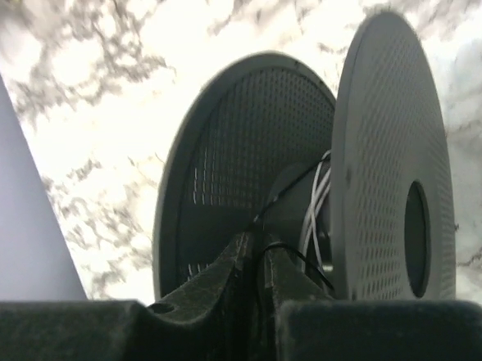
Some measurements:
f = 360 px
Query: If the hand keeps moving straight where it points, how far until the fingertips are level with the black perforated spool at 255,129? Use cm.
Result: around 4.8 cm
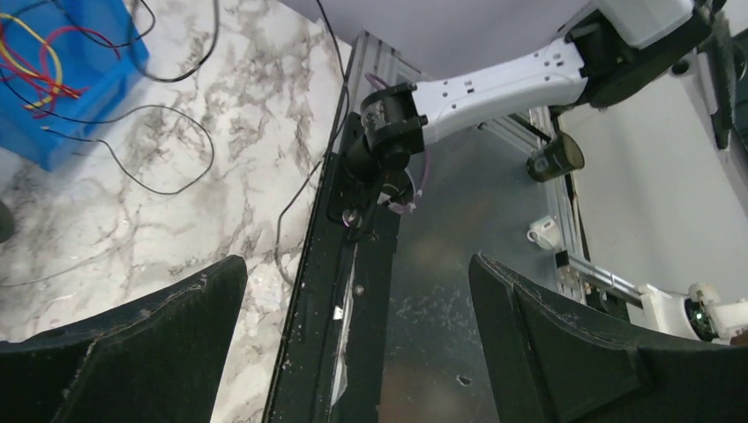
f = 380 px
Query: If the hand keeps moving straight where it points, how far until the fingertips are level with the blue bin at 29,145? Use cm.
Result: around 16.7 cm
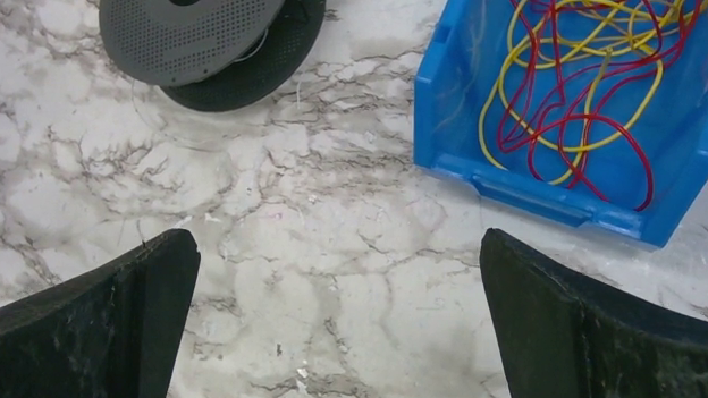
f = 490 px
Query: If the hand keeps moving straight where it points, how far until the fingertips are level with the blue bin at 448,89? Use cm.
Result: around 15.3 cm
